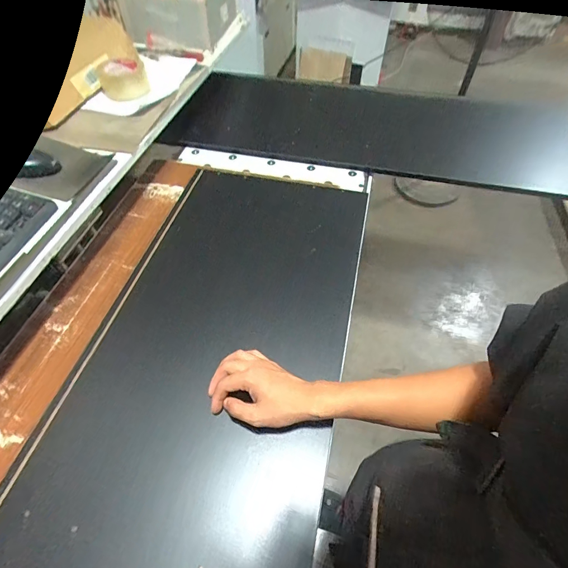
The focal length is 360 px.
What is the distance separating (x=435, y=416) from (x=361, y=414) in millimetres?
87

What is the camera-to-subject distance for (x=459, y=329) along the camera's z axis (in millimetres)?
1665

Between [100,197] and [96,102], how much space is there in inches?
11.56

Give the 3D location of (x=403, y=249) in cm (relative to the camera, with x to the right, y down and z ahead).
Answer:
(62.7, -18.0, 188.2)

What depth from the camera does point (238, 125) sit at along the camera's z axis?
1.010m

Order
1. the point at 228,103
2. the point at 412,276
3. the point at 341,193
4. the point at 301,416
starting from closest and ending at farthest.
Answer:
1. the point at 301,416
2. the point at 341,193
3. the point at 228,103
4. the point at 412,276

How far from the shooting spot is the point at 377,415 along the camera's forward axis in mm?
452

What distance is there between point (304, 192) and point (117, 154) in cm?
38.7

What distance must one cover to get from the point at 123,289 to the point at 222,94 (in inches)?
25.25

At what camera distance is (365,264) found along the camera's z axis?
1.805m

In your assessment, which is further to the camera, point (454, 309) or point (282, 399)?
point (454, 309)

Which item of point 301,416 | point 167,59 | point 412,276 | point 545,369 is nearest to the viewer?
point 545,369

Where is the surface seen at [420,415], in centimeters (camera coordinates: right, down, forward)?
(16.5, 15.9, 43.5)

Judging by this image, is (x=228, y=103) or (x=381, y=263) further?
(x=381, y=263)

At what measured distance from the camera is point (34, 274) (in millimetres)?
558

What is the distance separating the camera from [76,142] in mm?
735

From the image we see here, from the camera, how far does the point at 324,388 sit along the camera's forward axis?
0.472m

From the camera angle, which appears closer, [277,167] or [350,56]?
[277,167]

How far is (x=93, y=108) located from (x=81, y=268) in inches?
14.28

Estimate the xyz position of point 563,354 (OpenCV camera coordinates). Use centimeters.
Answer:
(17.1, 4.3, 22.1)

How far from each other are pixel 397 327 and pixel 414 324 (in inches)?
3.65

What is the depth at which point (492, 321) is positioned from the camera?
66.39 inches

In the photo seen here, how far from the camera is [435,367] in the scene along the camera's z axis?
154.0 cm
